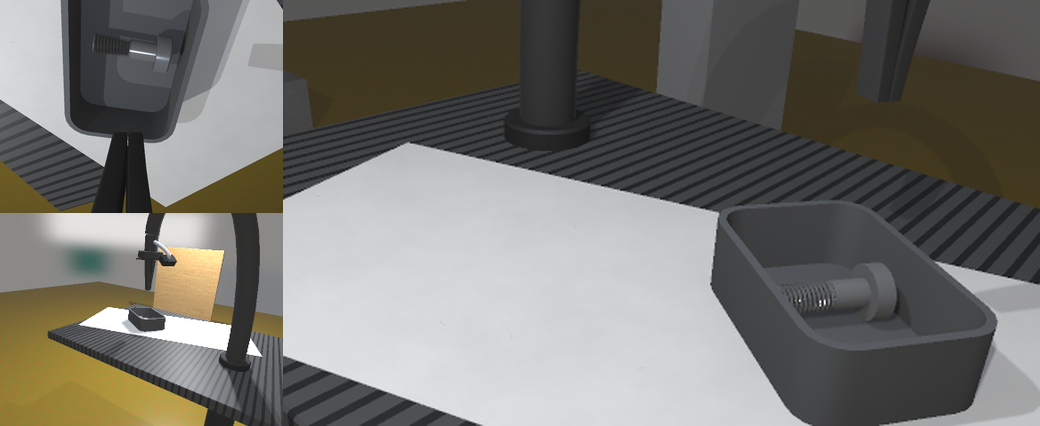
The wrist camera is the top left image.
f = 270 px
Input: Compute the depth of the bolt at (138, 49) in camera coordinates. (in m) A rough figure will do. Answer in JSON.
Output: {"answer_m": 0.26}
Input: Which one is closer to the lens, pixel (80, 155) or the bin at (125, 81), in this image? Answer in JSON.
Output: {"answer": "bin at (125, 81)"}
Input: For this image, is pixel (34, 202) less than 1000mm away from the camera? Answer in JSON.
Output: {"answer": false}
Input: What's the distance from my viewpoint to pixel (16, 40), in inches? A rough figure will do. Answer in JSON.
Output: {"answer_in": 12}
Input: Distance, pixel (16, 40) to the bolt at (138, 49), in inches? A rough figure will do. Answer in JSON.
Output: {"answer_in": 5}
